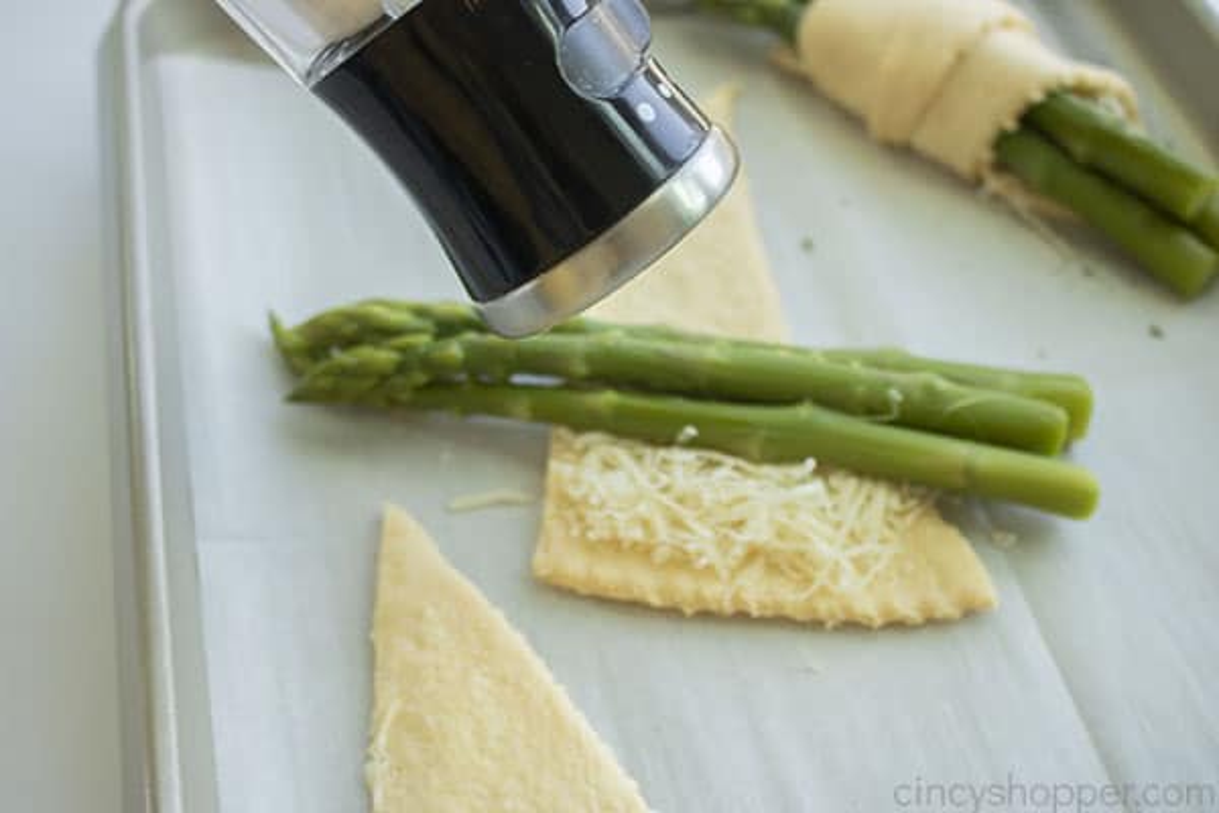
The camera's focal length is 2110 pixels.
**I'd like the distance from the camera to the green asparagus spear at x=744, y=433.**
410 millimeters.

